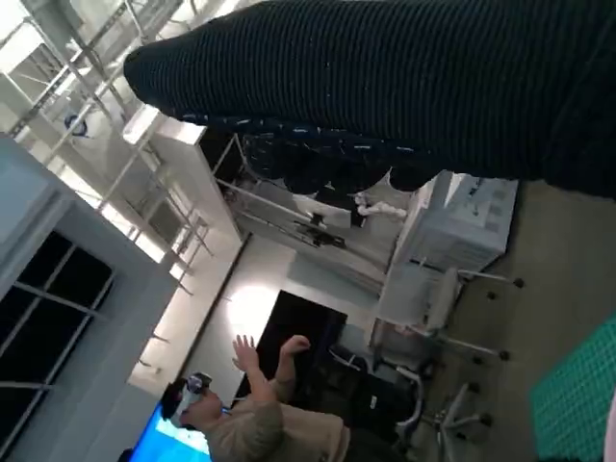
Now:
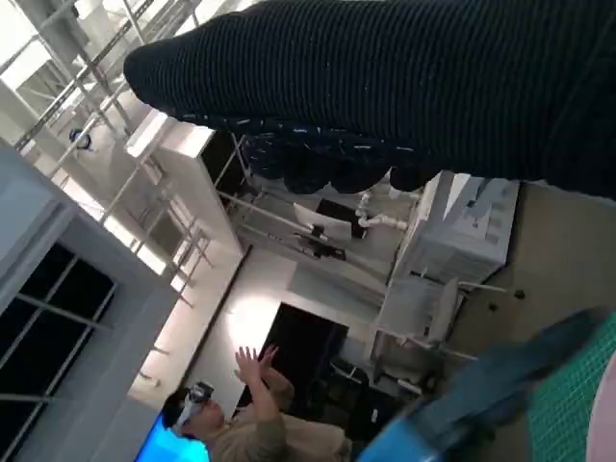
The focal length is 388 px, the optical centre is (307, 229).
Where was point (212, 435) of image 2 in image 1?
[210, 425]
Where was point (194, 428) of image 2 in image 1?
[193, 418]
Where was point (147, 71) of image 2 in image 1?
on the gripper
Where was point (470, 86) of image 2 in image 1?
on the gripper
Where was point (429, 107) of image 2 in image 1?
on the gripper
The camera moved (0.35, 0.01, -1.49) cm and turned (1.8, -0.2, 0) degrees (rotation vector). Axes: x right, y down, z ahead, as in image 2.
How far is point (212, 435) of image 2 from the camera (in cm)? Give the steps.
In image 1: (210, 425)
Lens distortion: small
Corrected for the turn = (210, 425) rotated by (-1.8, 0.2, 0) degrees = (210, 440)
Shift in y = 440 - 435 = 5 px, too small to triangulate
Depth by eye: about 138.6 cm
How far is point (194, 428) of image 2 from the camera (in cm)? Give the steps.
In image 1: (193, 418)
Lens distortion: small
Corrected for the turn = (193, 418) rotated by (-1.8, 0.2, 0) degrees = (193, 433)
Shift in y = 433 - 428 = 5 px, too small to triangulate
Depth by eye: about 139.5 cm
